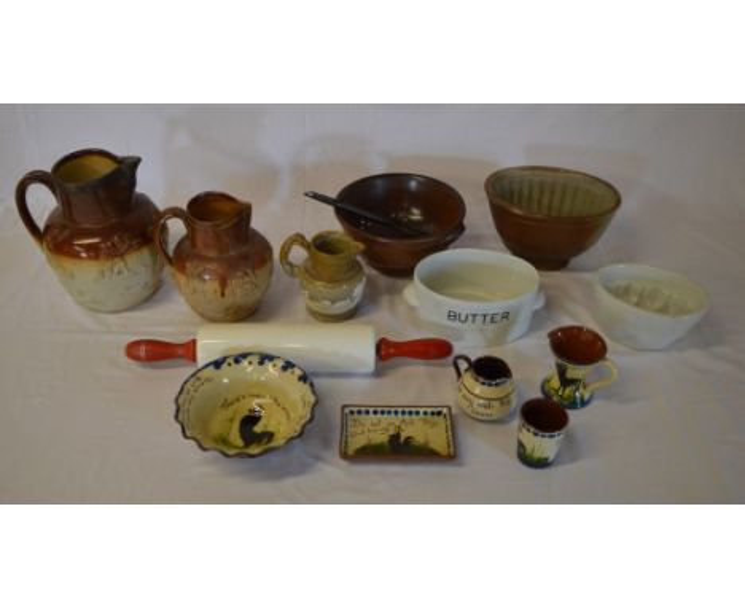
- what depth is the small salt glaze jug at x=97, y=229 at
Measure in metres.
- approx. 1.30 meters
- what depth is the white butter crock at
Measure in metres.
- approx. 1.42 meters
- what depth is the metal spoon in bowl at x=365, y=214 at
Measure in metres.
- approx. 1.43 meters
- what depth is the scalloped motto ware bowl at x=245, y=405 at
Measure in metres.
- approx. 1.24 meters
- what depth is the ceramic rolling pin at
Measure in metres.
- approx. 1.28 meters
